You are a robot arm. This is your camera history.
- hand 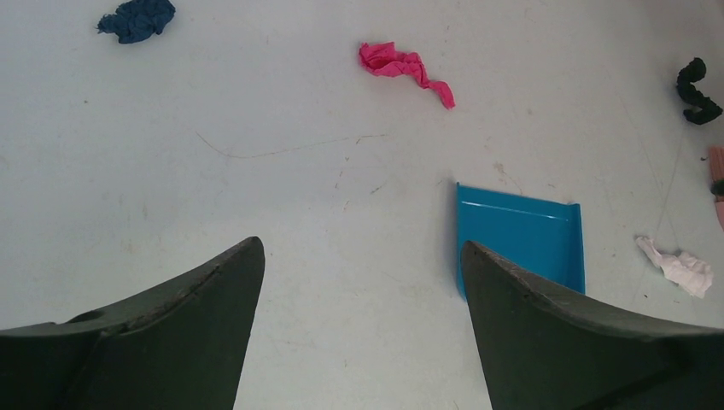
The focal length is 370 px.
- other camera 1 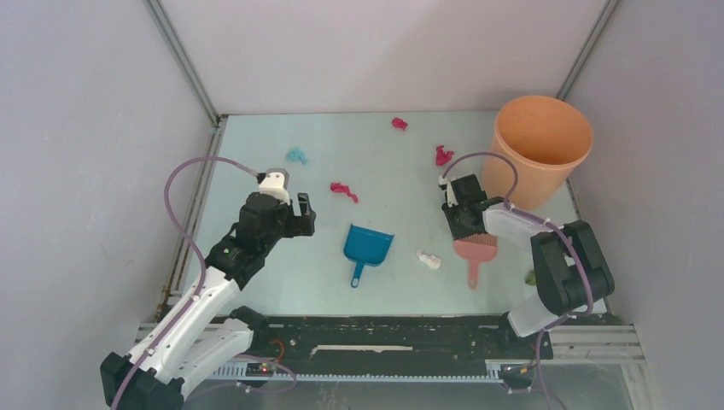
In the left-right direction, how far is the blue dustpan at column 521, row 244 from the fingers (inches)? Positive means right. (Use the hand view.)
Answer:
5.8
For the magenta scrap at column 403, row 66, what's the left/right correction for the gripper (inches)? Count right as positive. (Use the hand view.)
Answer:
1.5
